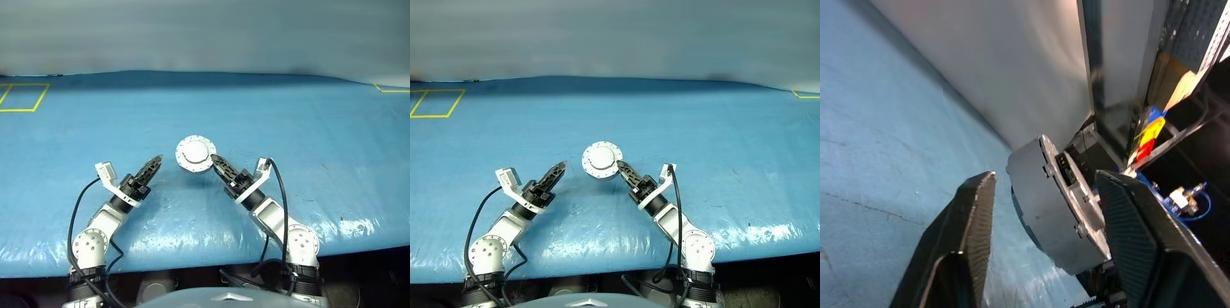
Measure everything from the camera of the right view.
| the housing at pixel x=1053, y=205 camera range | 11.9 centimetres |
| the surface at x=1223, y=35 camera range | 43.2 centimetres |
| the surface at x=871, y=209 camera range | 15.5 centimetres |
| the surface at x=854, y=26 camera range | 31.7 centimetres |
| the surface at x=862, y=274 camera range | 12.1 centimetres |
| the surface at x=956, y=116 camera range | 48.0 centimetres |
